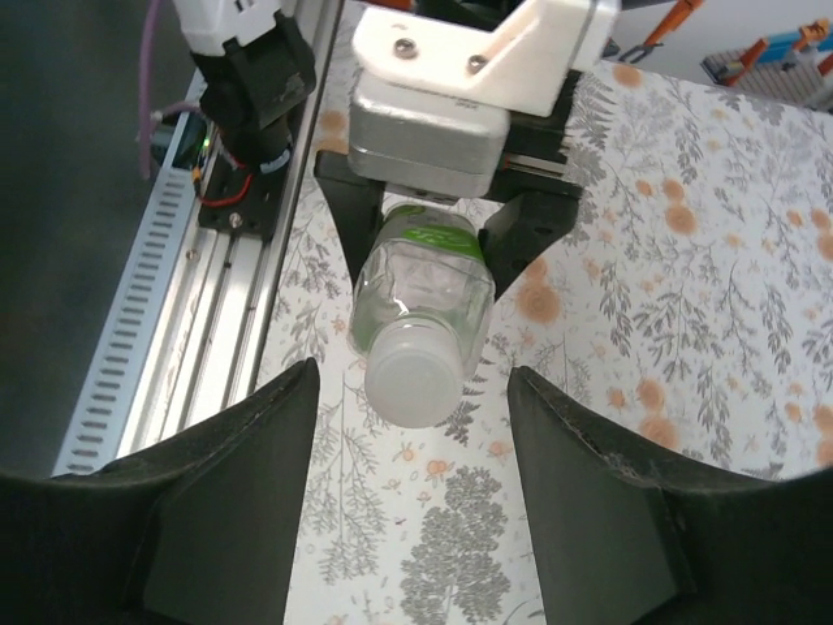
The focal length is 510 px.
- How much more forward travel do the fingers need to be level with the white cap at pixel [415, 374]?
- 0.4 in
